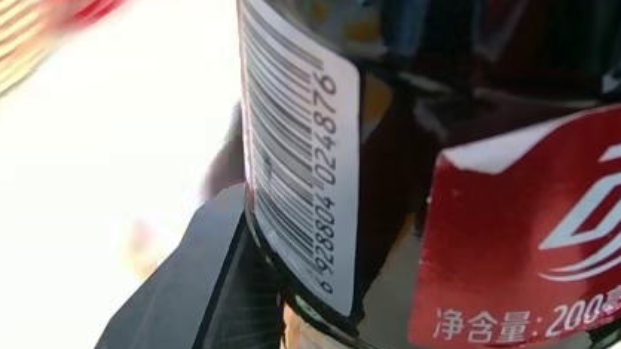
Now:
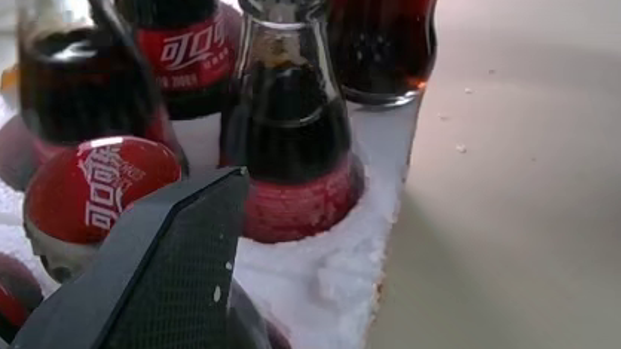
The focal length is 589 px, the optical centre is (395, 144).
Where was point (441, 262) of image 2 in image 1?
hidden
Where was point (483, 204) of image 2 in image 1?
out of view
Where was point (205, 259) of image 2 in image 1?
on the gripper
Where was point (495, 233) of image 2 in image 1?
out of view
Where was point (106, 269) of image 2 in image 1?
on the gripper
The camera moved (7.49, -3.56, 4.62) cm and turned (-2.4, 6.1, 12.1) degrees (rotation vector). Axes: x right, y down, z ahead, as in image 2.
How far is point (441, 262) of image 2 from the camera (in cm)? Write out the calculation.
Same point in image 1: hidden, so can't triangulate
Depth ≈ 30.9 cm
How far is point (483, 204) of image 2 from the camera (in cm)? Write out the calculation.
Same point in image 1: out of view, so can't triangulate
Depth ≈ 34.2 cm
